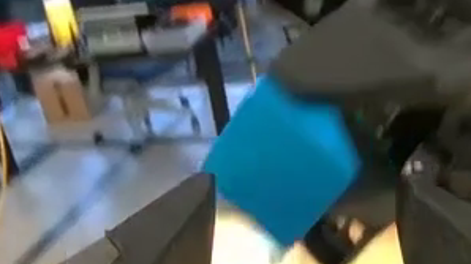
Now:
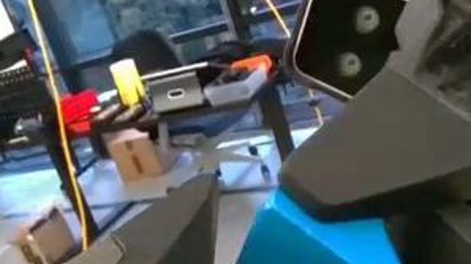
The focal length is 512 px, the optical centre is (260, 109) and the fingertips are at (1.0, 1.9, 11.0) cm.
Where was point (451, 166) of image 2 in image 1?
[392, 80]
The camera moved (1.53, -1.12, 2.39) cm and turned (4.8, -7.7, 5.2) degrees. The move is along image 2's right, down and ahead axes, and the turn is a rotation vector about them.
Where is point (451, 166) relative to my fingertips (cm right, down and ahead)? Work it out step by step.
In image 1: (392, 80)
Lens distortion: small
Corrected for the turn = (392, 80) rotated by (-4.8, 7.7, -5.2) degrees = (467, 107)
Shift in y = 107 - 166 = -59 px
Pixels from centre = 107 - 109 = -2 px
Depth = (focal length * move down - pixels from centre * move ahead) / shift = (512 * (-1.12) - (-2) * 2.39) / (-59) = (-573.44 - (-4.78)) / (-59) = -568.66 / (-59) = 9.6 cm
Right of the camera = (x - centre x) * depth / focal length = (451 - 260) * 9.6 / 512 = 3.6 cm
Down from the camera = (y - centre y) * depth / focal length = (166 - 109) * 9.6 / 512 = 1.1 cm
From the fingertips = (right, down, depth) - fingertips = (3.6, 1.1, 9.6) - (1.0, 1.9, 11.0) = (2.6, -0.8, -1.4) cm
Would closing now pinch that exact spot? maybe
